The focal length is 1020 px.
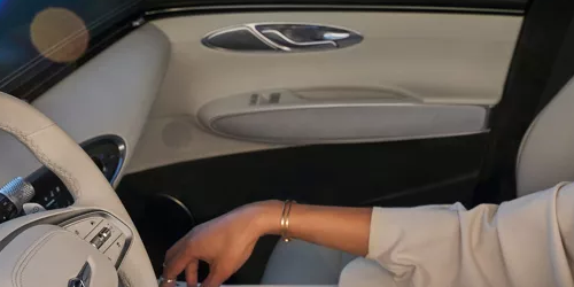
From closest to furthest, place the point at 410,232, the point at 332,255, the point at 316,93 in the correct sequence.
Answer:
the point at 410,232, the point at 332,255, the point at 316,93

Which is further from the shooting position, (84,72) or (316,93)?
(316,93)

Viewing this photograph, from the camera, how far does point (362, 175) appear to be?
2438 mm

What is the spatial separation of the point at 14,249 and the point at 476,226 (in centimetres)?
78

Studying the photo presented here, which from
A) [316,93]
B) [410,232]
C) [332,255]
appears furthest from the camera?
[316,93]

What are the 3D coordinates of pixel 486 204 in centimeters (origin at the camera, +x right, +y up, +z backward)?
(33, -10, -165)

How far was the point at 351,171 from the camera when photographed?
7.99ft

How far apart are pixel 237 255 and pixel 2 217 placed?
47 centimetres

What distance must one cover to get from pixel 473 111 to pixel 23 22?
1030mm

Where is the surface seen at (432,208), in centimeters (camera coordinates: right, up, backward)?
(24, -11, -166)

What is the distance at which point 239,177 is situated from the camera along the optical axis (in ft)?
8.07

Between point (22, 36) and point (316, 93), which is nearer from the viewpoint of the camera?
point (22, 36)

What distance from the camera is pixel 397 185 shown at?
8.02 ft

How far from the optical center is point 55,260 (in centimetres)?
113

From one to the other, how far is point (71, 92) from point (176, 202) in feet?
2.14

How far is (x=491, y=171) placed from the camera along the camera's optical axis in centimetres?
229

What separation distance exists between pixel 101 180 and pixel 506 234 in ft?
2.23

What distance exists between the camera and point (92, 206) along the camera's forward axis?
1233 millimetres

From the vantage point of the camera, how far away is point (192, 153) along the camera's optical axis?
8.01 ft

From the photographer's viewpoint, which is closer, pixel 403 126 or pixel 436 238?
pixel 436 238

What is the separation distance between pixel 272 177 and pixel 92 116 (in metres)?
0.76

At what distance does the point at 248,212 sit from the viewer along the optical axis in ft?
5.48

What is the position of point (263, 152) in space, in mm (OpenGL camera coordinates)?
(-56, -20, -2447)
